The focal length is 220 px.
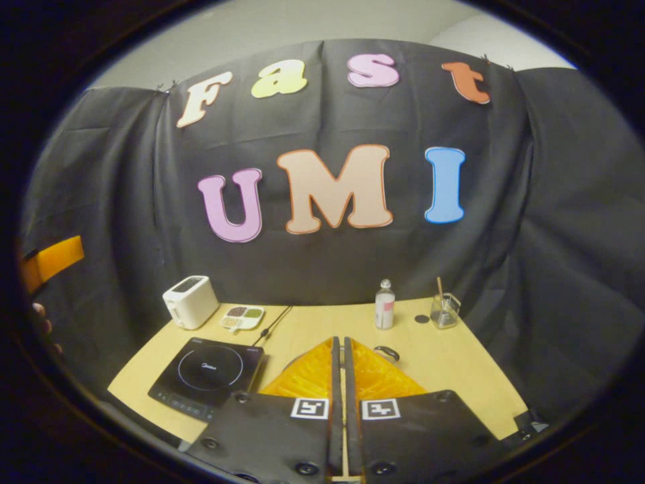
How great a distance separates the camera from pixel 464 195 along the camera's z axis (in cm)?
64.4

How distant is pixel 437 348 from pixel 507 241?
2.015ft

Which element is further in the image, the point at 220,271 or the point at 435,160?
the point at 220,271

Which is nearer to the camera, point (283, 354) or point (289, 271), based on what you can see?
point (283, 354)

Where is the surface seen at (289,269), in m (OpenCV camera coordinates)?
(-0.125, 0.117, 0.793)

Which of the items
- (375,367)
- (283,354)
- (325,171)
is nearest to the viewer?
(375,367)

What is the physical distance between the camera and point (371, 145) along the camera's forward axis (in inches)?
24.71

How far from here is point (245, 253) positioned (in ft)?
2.571

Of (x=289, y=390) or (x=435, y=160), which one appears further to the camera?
(x=435, y=160)

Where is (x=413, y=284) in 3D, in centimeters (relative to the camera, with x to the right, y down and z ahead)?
(35.2, 18.9, 77.0)

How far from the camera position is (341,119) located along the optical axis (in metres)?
0.612

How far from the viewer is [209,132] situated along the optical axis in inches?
25.19

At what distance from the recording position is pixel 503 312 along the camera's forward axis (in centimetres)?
69.9

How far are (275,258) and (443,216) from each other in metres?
0.638

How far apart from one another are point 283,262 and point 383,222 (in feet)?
1.281

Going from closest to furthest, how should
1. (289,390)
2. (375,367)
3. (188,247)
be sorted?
1. (289,390)
2. (375,367)
3. (188,247)

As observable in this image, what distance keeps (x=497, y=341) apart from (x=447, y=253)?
644 mm

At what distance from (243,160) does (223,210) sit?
8.36 inches

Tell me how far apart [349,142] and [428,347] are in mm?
770

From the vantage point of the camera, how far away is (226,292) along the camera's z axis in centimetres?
83.4

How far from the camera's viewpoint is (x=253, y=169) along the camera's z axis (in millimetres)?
685

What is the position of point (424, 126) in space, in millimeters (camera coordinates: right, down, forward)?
(340, -459, 584)

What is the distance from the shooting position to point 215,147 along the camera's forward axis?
65.9 centimetres
